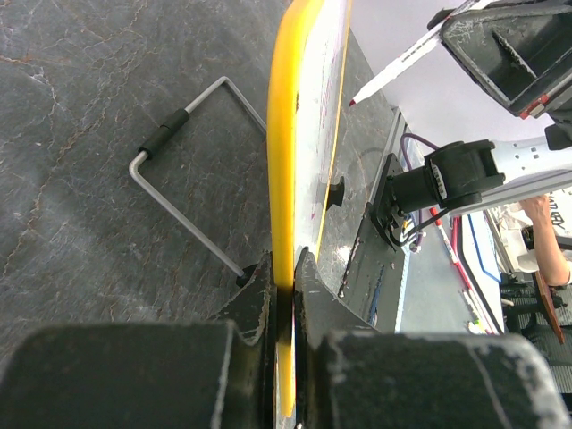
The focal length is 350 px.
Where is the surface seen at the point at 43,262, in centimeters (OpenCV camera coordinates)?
(-11.8, 2.2, 16.5)

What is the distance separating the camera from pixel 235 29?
1.156ft

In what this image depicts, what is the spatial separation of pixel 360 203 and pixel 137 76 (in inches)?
12.53

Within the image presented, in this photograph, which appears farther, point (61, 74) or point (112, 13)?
point (112, 13)

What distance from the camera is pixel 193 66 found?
287mm

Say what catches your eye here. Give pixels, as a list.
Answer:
- wire stand (179, 125)

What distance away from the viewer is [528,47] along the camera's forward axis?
0.24 meters

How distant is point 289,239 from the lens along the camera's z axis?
0.305 ft

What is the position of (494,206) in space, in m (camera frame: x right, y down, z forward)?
(0.436, -0.018, 0.747)

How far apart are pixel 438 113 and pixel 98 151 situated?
2.386ft

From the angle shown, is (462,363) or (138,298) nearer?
(462,363)

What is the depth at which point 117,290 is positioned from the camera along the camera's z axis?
189 millimetres

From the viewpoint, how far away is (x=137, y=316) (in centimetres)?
19.4

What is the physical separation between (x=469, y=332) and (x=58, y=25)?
2.612ft

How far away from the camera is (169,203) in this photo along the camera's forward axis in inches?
9.05

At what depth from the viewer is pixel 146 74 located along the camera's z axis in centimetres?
24.5

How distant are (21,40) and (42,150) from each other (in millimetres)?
62
